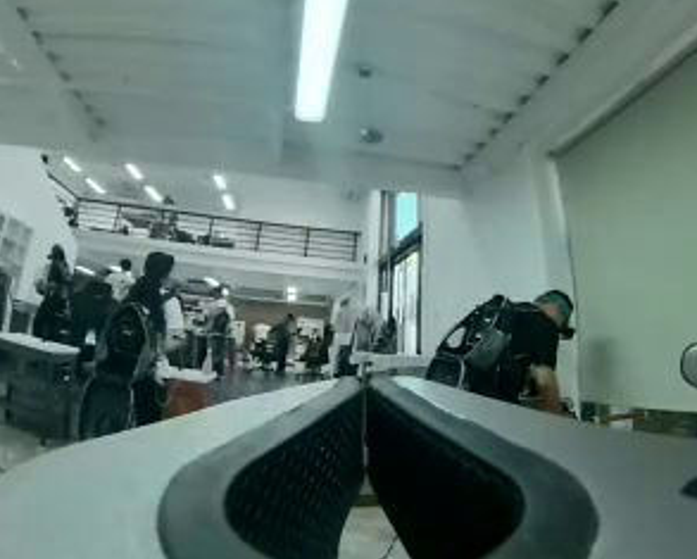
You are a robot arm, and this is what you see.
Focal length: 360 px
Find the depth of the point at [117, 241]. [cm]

533.7 cm

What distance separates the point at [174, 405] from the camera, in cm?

255.3 cm

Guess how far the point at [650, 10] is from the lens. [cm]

117.6 cm

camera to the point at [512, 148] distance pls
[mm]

2605 mm

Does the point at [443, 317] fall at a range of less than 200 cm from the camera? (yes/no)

no

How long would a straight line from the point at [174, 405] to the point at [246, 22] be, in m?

2.673 m

